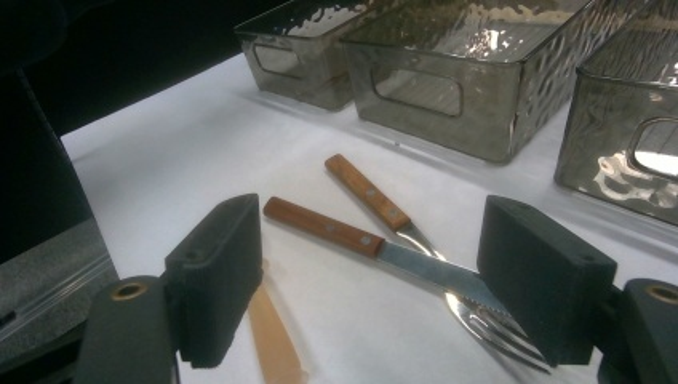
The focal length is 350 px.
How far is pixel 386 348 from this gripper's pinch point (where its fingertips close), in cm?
9.3

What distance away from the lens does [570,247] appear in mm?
72

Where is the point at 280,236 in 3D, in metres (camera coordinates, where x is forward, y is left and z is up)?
(0.246, 0.040, -0.030)

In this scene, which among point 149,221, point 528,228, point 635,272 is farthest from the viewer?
point 149,221

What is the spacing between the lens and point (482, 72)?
21.0 cm

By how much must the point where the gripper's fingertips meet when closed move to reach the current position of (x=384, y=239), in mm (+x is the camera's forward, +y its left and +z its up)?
(96, -19, -19)

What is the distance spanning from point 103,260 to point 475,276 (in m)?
1.501

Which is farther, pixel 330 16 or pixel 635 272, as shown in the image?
pixel 330 16

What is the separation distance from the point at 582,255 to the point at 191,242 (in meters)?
0.080

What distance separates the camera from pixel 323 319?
7.55 inches

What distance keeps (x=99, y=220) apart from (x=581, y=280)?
1.178ft

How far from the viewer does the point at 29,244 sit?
4.261ft

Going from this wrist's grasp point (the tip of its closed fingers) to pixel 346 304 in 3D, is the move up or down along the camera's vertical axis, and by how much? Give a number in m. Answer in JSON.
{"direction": "down", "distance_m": 0.055}

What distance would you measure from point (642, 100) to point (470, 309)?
12.7cm

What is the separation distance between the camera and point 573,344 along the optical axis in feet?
0.232

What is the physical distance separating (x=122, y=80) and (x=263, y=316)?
1097 millimetres

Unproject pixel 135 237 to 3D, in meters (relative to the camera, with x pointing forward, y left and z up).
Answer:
(0.282, 0.165, -0.036)

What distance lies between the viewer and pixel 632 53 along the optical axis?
229 millimetres

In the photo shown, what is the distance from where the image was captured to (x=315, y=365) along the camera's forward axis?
175mm

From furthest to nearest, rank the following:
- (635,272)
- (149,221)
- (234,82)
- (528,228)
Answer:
(234,82), (149,221), (635,272), (528,228)

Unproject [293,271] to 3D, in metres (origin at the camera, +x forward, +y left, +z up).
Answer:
(0.221, 0.028, -0.050)

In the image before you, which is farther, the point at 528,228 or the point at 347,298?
the point at 347,298

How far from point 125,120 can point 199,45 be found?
638mm

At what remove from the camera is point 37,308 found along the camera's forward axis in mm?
1211

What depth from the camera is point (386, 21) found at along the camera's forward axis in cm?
33.9

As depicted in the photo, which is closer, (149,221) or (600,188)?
(600,188)

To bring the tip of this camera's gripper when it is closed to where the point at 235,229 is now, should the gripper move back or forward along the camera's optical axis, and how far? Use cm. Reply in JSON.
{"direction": "back", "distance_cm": 3.3}
